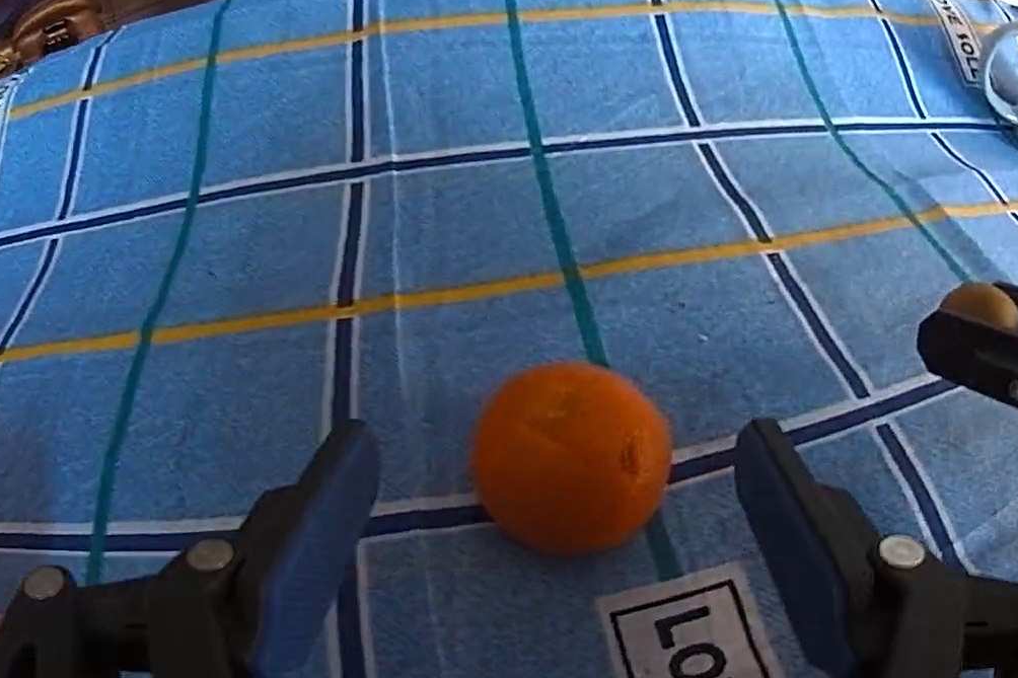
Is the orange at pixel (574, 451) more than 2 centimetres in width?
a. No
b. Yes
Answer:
b. Yes
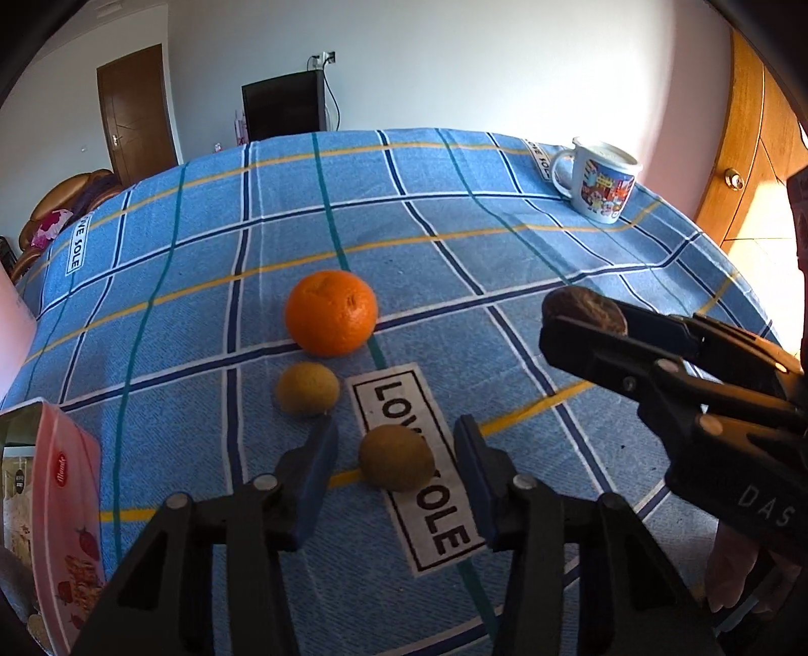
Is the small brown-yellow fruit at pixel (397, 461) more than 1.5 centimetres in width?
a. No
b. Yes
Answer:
b. Yes
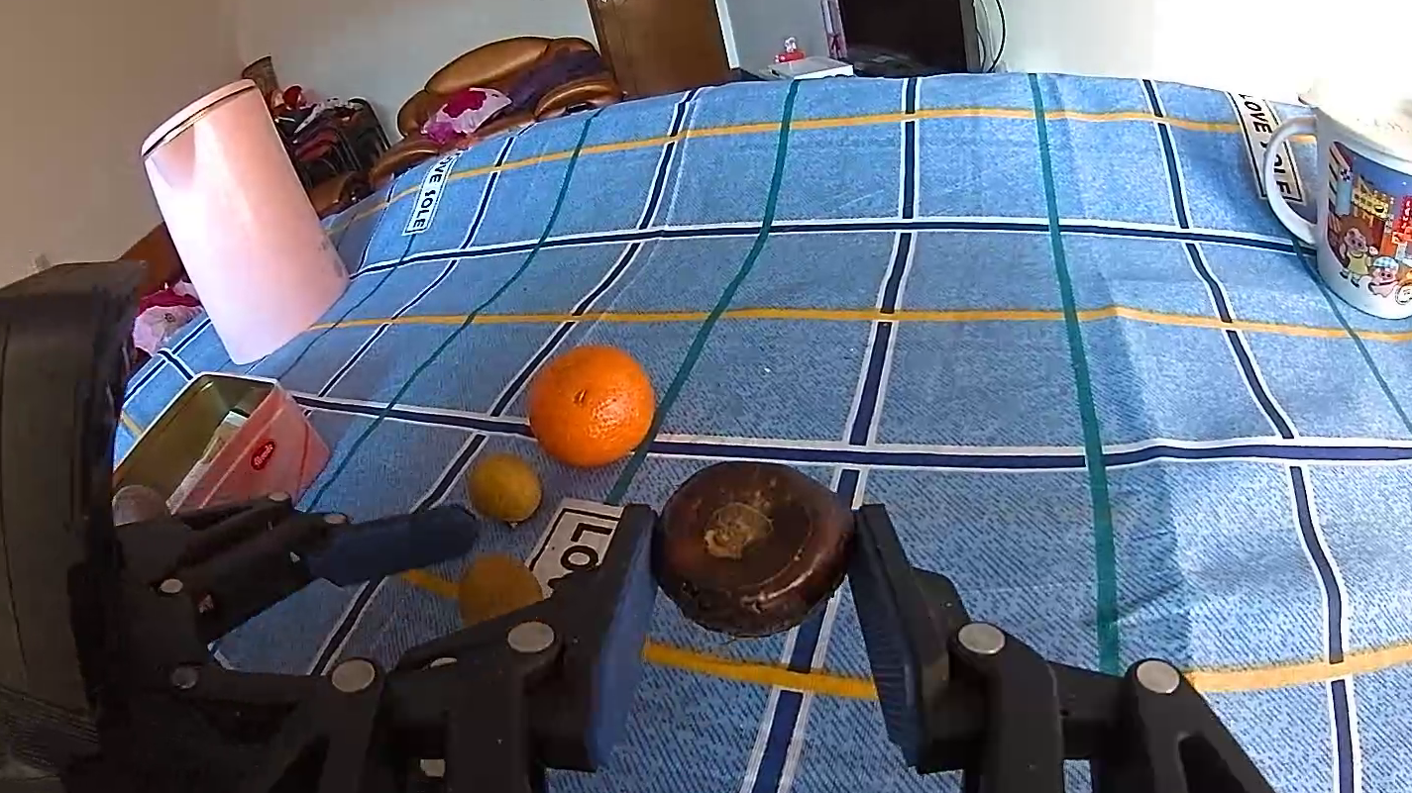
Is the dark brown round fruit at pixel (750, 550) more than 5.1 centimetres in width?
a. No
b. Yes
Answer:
a. No
